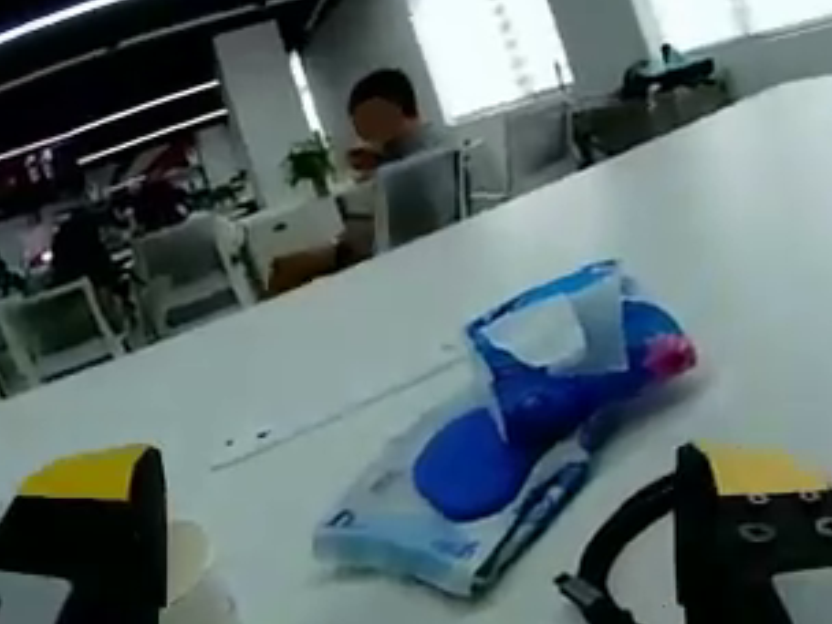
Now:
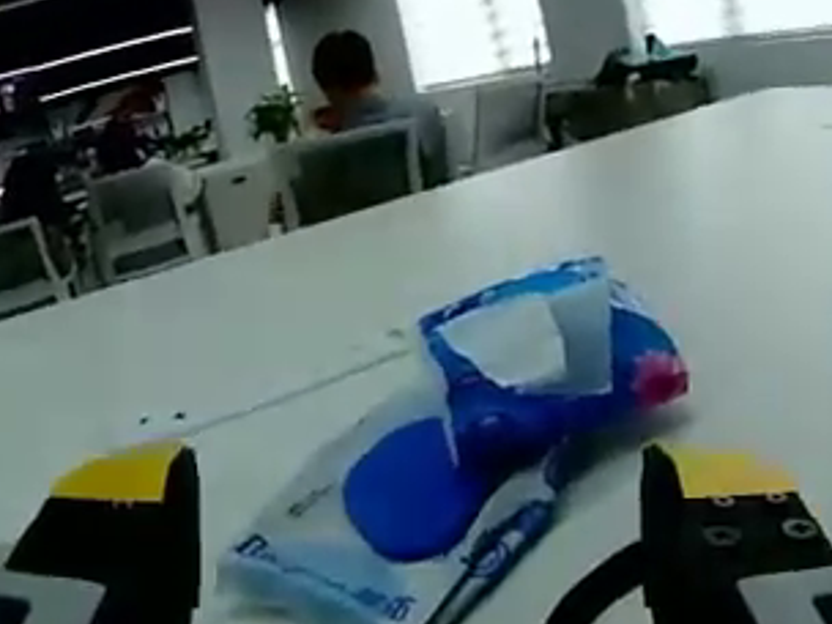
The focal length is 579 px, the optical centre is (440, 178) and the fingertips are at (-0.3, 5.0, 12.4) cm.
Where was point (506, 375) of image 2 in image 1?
[539, 358]
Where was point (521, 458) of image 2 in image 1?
[559, 430]
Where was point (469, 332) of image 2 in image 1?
[507, 330]
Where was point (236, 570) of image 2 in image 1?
[335, 539]
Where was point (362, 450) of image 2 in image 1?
[426, 438]
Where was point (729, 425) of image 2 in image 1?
[744, 393]
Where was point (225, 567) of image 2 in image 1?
[322, 539]
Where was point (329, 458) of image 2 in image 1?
[399, 447]
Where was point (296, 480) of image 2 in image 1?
[372, 466]
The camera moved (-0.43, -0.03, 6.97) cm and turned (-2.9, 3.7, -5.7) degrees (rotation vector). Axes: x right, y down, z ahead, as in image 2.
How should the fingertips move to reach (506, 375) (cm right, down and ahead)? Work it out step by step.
In image 1: (539, 358)
Lens distortion: small
Without the rotation = (539, 358) rotated by (2.9, -3.7, 5.7) degrees = (483, 332)
Disparity in y = 332 - 375 = -43 px
Pixels from centre = 332 - 178 = 154 px
Depth = (focal length · move down - pixels from centre · move ahead) / disparity = (579 · (-0.03) - 154 · 6.97) / (-43) = (-17.37 - 1073.38) / (-43) = -1090.75 / (-43) = 25.4 cm
Right of the camera ≈ 3.0 cm
Down from the camera ≈ 9.0 cm
Offset = (right, down, depth) - fingertips = (3.0, 9.0, 25.4) - (-0.3, 5.0, 12.4) = (3.3, 4.0, 13.0) cm
Is that point where the fingertips would close? no
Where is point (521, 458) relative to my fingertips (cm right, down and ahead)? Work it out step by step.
In image 1: (559, 430)
Lens distortion: significant, but it mostly cancels in the depth
Without the rotation = (559, 430) rotated by (2.9, -3.7, 5.7) degrees = (495, 402)
Disparity in y = 402 - 458 = -56 px
Pixels from centre = 402 - 178 = 224 px
Depth = (focal length · move down - pixels from centre · move ahead) / disparity = (579 · (-0.03) - 224 · 6.97) / (-56) = (-17.37 - 1561.28) / (-56) = -1578.65 / (-56) = 28.2 cm
Right of the camera ≈ 4.3 cm
Down from the camera ≈ 15.0 cm
Offset = (right, down, depth) - fingertips = (4.3, 15.0, 28.2) - (-0.3, 5.0, 12.4) = (4.6, 10.0, 15.8) cm
Is that point where the fingertips would close? no
